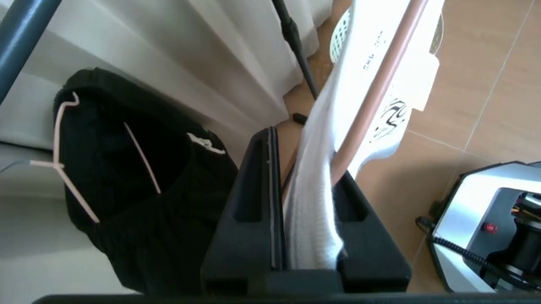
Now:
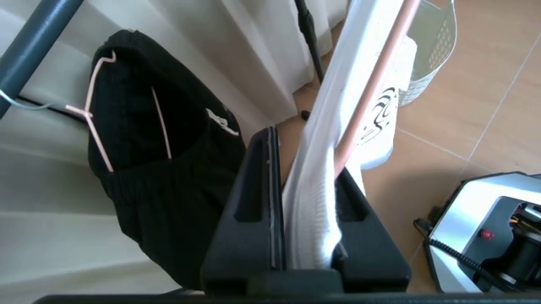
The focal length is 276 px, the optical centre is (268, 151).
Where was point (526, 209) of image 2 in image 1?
[526, 197]
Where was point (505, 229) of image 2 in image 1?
[508, 221]
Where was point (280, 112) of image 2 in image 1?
[270, 117]
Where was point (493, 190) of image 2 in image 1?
[492, 182]
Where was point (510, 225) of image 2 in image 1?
[512, 214]
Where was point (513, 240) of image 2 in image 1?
[517, 231]
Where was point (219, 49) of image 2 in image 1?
[202, 62]
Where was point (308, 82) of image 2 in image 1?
[298, 84]
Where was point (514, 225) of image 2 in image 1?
[516, 215]
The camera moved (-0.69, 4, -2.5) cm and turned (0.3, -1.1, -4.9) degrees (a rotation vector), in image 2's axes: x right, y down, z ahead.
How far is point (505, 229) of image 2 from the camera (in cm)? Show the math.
Match in image 1: (508, 221)
Lens distortion: small
Corrected for the turn = (508, 221) rotated by (-0.3, 1.1, 4.9) degrees = (511, 245)
Parallax in y = 245 − 229 = 16 px
Pixels from centre = 245 − 151 = 94 px
Depth = (focal length × move down − pixels from centre × move ahead) ÷ parallax = (276 × 4 − 94 × (-2.5)) ÷ 16 = (1104 − (-235)) ÷ 16 = 1339 ÷ 16 = 83.7 cm
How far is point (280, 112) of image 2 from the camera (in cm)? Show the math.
Match in image 1: (270, 117)
Lens distortion: small
Corrected for the turn = (270, 117) rotated by (-0.3, 1.1, 4.9) degrees = (278, 119)
Parallax in y = 119 − 112 = 7 px, too small to triangulate
Depth ≈ 134.8 cm
